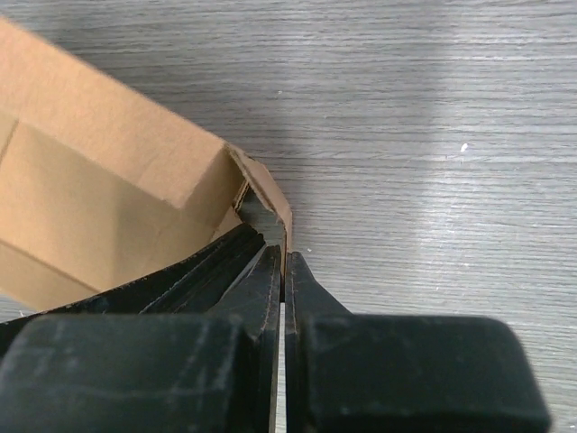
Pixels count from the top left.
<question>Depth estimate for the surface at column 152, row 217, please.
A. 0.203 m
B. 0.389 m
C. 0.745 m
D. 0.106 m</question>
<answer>A</answer>
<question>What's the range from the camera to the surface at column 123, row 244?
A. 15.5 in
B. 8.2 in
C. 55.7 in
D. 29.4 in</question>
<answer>B</answer>
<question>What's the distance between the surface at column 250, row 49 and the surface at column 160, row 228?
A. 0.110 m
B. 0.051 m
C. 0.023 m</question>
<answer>A</answer>
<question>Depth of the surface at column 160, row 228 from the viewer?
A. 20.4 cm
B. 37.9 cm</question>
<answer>A</answer>
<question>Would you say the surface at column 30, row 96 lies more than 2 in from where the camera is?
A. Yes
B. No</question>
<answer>A</answer>
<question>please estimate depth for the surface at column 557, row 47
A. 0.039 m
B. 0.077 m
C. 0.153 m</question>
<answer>C</answer>
